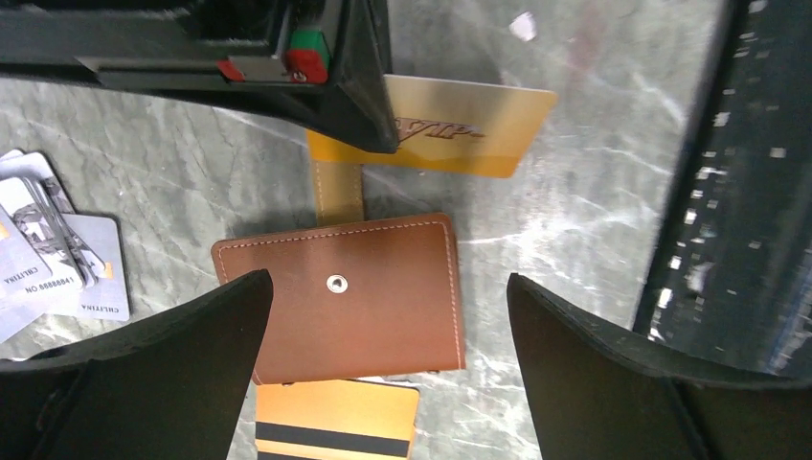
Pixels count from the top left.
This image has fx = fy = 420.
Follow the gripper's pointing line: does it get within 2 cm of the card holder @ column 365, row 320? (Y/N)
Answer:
N.
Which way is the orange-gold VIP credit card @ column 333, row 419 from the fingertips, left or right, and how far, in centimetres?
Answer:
left by 3.3
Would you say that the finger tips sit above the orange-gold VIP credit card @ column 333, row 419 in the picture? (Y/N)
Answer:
Y.
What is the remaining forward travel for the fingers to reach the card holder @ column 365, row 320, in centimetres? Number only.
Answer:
0.5
